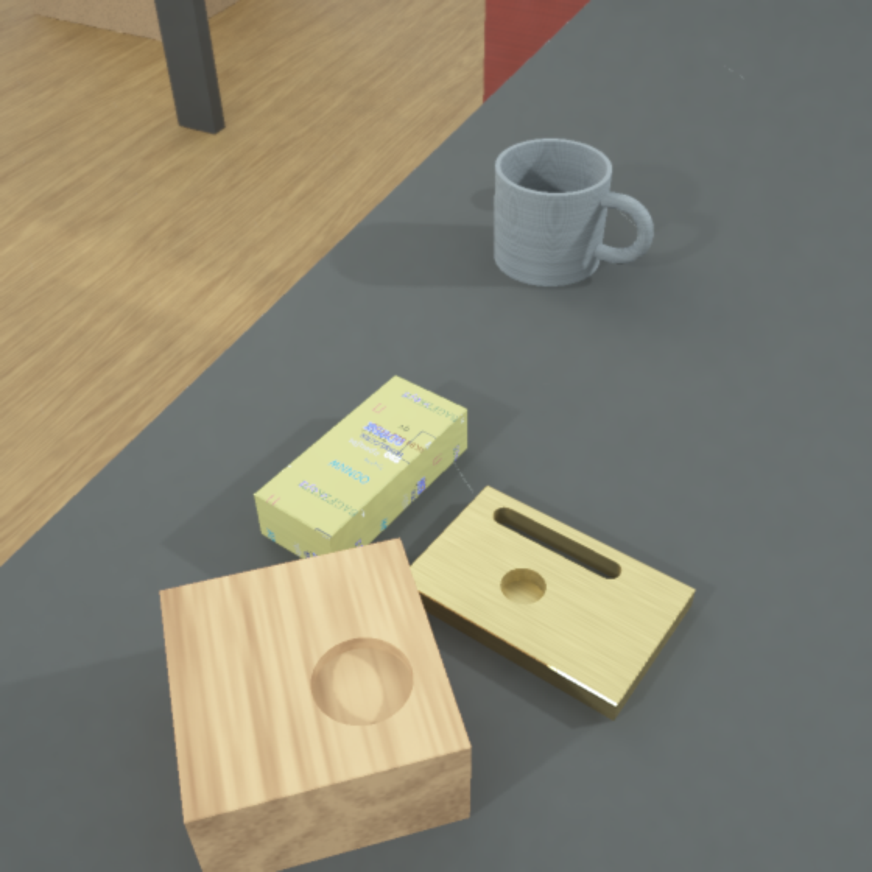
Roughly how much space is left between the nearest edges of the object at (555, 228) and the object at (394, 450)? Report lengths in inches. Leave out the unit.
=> 6.1
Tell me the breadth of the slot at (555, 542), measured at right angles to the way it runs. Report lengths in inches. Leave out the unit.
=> 0.5
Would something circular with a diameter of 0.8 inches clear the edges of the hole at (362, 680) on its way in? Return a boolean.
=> True
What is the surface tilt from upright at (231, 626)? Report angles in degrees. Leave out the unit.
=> 90
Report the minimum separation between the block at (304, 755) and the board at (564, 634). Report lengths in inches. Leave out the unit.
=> 0.3
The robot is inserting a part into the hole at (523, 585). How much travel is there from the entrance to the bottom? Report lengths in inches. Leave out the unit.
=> 0.4
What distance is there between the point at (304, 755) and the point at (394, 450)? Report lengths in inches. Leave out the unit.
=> 7.4
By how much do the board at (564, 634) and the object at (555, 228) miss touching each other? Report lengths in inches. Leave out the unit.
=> 7.9
